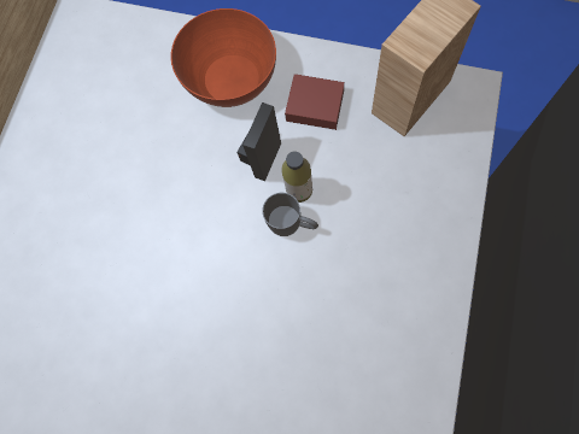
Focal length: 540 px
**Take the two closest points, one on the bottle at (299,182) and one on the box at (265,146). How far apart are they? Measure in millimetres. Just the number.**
45

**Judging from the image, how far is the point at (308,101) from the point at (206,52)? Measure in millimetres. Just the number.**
255

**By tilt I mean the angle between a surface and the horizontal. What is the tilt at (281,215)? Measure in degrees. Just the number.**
1

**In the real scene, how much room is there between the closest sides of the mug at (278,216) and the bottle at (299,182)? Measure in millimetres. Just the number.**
10

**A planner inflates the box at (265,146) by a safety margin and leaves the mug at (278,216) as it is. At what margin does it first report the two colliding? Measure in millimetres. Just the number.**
58

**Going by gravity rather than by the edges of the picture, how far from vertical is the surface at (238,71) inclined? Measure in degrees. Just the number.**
90

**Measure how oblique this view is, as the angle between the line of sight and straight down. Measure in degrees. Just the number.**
17

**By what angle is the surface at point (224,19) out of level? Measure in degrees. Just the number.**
76

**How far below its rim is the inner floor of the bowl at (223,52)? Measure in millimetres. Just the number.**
96

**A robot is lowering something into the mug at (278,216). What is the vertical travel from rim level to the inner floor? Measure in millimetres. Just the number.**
67

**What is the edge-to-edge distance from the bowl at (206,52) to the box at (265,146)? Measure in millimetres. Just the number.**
65

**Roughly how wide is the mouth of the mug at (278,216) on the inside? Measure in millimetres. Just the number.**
67

